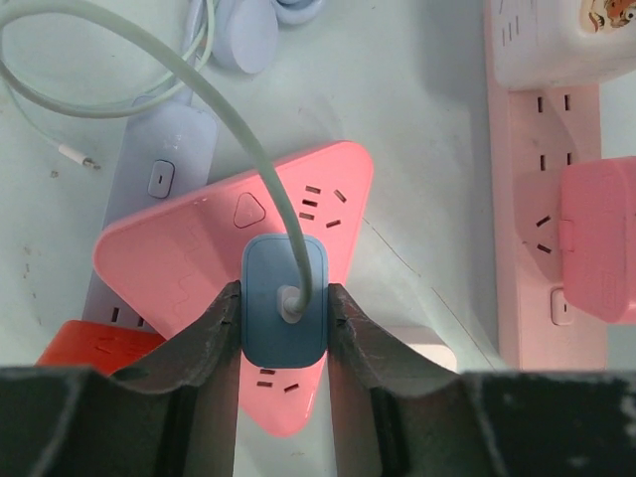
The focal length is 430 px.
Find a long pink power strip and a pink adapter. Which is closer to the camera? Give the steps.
Long pink power strip: at (168, 252), depth ≈ 18.5 cm
Pink adapter: at (619, 203), depth ≈ 15.5 cm
Depths: 15.5 < 18.5
Answer: pink adapter
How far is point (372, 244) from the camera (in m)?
0.239
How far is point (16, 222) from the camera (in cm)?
24.5
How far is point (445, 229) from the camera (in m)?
0.237
